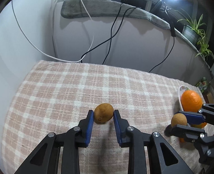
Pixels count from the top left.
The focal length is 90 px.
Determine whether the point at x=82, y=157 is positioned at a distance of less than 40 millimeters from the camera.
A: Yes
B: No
B: No
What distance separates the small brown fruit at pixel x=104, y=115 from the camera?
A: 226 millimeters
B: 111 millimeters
B: 111 millimeters
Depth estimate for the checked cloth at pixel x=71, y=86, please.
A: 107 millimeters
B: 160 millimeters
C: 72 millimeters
B: 160 millimeters
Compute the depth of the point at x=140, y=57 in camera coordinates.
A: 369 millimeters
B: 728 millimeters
A: 369 millimeters
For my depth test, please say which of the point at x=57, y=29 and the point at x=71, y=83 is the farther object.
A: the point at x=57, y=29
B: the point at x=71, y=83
A: the point at x=57, y=29
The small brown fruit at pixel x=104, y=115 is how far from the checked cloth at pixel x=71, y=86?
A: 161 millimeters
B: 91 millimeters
B: 91 millimeters
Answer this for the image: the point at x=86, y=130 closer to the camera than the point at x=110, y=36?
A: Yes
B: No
A: Yes
